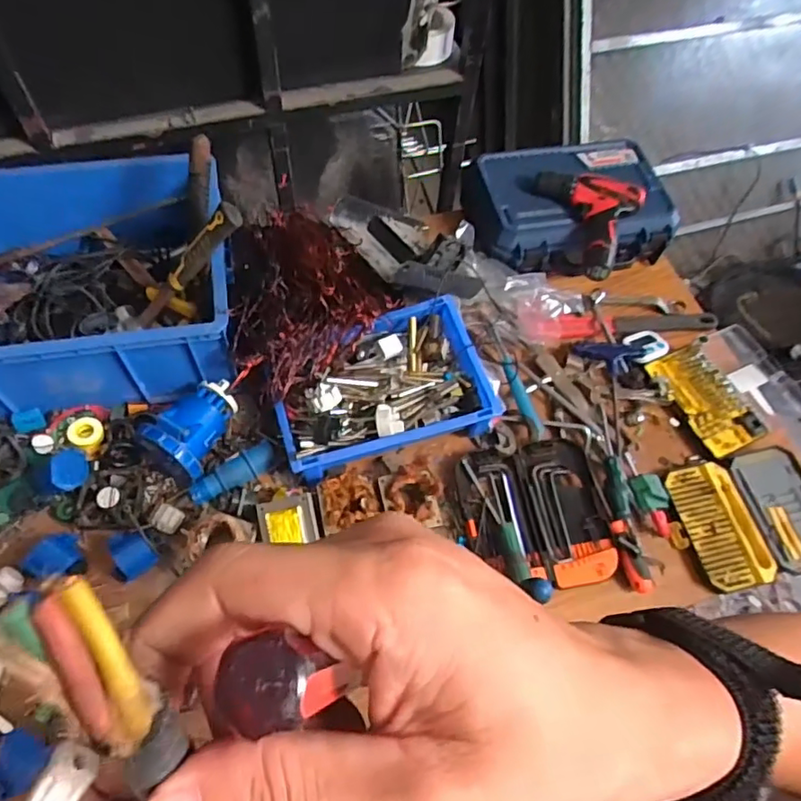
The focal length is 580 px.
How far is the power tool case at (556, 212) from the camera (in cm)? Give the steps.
Edge pixels: (464, 217), (671, 197)
True size ≈ 38.4 cm
Apparent size = √((671 - 464)² + (217 - 197)²) = 208 px
Depth = focal length × true size / apparent size = 580 × 38.4 / 208 = 107.1 cm
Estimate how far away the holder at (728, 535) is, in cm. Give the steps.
Edge pixels: (688, 465), (750, 588)
True size ≈ 20.6 cm
Apparent size = √((750 - 688)² + (588 - 465)²) = 138 px
Depth = focal length × true size / apparent size = 580 × 20.6 / 138 = 86.6 cm
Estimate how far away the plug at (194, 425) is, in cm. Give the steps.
Edge pixels: (228, 383), (160, 457)
True size ≈ 14.4 cm
Apparent size = √((228 - 160)² + (457 - 383)²) = 100 px
Depth = focal length × true size / apparent size = 580 × 14.4 / 100 = 83.5 cm
